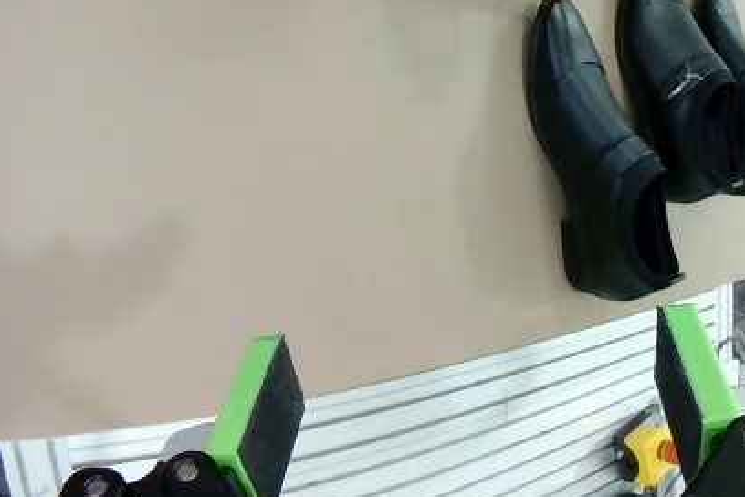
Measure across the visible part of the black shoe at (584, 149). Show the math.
Actual span ≈ 8.0 cm
Edges: (548, 158), (639, 137)
Span in pixels = √((639 - 548)² + (158 - 137)²) = 93 px
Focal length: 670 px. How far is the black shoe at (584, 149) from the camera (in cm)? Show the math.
Depth = focal length × actual span / span in pixels = 670 × 8.0 / 93 = 57.6 cm
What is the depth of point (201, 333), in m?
0.386
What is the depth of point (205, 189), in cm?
39.5
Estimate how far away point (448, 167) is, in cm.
51.7
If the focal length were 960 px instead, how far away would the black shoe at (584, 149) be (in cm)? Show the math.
Depth = focal length × actual span / span in pixels = 960 × 8.0 / 93 = 82.6 cm
